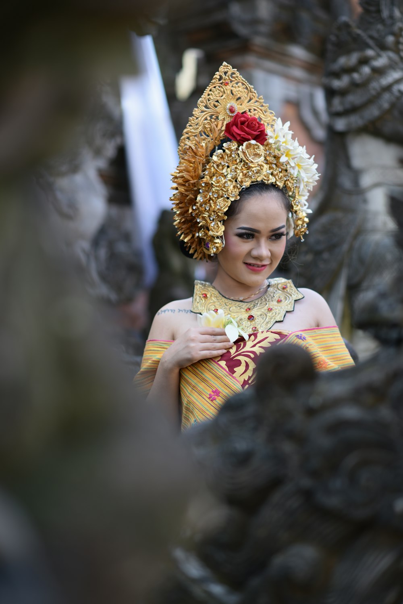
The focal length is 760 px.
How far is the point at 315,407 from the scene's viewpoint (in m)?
1.24

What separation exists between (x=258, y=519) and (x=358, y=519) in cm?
16

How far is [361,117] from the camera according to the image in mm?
5301

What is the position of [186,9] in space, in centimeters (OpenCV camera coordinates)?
(-2, -42, 108)

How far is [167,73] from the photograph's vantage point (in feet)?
28.5

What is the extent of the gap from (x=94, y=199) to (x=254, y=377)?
4913 mm

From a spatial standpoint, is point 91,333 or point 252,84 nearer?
point 91,333

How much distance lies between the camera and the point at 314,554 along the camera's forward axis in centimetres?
122

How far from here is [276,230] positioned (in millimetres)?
2566

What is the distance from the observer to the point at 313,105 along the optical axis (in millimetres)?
8922

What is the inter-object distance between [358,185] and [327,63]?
94 cm

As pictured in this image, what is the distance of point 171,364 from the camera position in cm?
251

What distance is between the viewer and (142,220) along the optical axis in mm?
8070

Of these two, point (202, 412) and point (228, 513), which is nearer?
point (228, 513)

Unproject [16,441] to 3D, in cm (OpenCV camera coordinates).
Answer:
(-26, 20, 107)

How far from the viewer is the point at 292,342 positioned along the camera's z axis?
251cm

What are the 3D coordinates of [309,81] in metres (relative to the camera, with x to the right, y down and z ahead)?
(1.29, -2.62, 8.98)

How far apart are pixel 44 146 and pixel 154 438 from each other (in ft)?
1.50

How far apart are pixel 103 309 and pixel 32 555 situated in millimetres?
507

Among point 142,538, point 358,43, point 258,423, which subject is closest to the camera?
point 142,538

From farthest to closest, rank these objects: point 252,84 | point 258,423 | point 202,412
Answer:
point 252,84 → point 202,412 → point 258,423

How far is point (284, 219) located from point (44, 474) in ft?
5.57

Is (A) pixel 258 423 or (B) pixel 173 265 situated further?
(B) pixel 173 265
